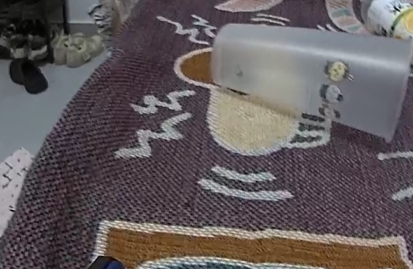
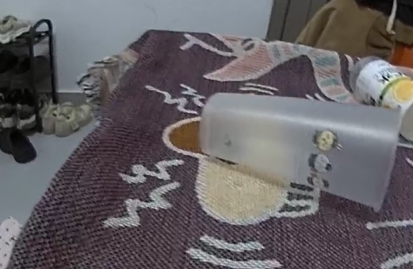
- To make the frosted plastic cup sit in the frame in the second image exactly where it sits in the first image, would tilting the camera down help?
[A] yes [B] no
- A
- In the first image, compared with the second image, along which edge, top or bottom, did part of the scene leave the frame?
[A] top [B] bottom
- A
